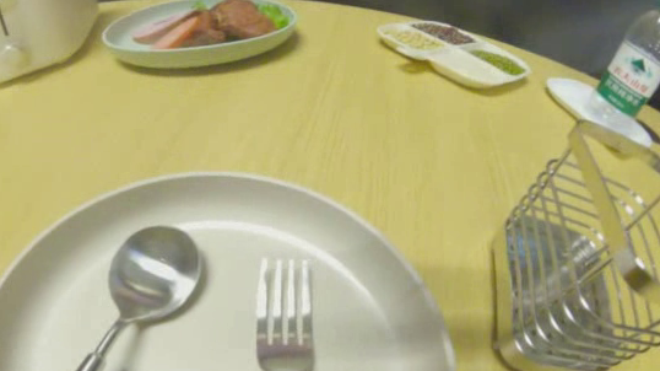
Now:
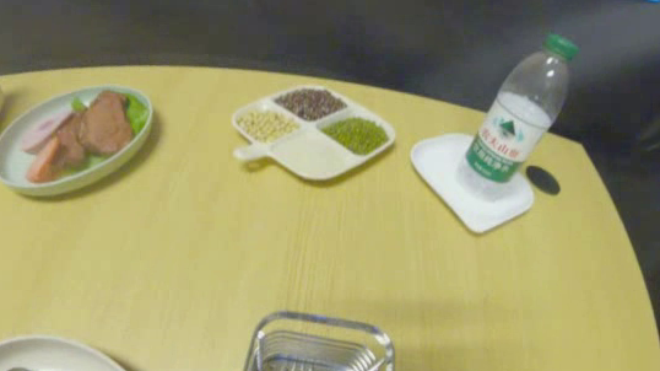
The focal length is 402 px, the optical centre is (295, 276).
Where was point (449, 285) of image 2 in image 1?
[610, 192]
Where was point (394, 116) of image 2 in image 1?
[518, 55]
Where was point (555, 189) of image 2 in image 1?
[658, 140]
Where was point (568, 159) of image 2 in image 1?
[654, 119]
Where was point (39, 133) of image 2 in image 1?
[155, 26]
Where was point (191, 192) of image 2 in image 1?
[356, 80]
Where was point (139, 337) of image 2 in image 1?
[330, 201]
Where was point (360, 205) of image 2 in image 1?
[520, 115]
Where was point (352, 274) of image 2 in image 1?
[536, 168]
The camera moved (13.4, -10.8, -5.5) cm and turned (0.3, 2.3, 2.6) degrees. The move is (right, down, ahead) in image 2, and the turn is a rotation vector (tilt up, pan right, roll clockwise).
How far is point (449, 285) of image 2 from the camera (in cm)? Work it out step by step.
Same point in image 1: (610, 192)
Lens distortion: too large to triangulate
Estimated depth ≈ 34.4 cm
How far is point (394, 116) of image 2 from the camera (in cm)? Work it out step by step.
Same point in image 1: (518, 55)
Lens distortion: too large to triangulate
Estimated depth ≈ 46.7 cm
